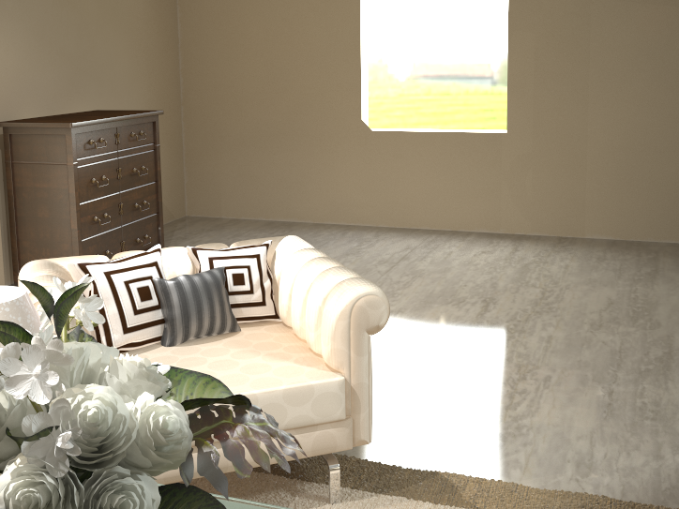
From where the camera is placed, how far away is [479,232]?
5.08 meters

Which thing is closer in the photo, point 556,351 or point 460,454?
point 460,454

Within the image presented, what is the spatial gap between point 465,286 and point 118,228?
1732 mm

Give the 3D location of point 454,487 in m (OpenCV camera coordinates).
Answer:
(0.28, 0.58, 2.16)

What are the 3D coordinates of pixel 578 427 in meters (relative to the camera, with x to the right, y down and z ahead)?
(0.69, 0.50, 2.52)

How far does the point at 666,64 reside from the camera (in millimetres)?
4559

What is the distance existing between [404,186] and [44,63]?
7.40 ft

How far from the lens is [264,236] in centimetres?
504

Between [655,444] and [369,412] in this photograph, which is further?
[655,444]

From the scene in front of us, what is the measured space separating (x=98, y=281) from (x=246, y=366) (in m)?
0.44

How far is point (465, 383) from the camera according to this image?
2.84 meters

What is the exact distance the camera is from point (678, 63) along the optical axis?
14.9ft

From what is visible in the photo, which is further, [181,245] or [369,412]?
[181,245]

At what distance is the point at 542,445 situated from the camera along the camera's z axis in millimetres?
2412

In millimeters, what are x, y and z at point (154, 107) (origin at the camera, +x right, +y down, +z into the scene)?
(-1184, -938, 5199)

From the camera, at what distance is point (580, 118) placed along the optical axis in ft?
15.6

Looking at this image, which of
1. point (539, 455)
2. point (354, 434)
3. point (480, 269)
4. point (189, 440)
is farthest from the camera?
point (480, 269)

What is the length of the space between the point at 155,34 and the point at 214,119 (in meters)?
0.69

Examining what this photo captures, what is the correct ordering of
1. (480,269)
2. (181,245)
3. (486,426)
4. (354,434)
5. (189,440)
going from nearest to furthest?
1. (189,440)
2. (354,434)
3. (486,426)
4. (480,269)
5. (181,245)

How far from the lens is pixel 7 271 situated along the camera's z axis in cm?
402

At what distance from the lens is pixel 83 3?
4.41 metres

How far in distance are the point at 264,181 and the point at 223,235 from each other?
1.88ft

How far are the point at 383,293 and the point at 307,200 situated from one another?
11.3ft
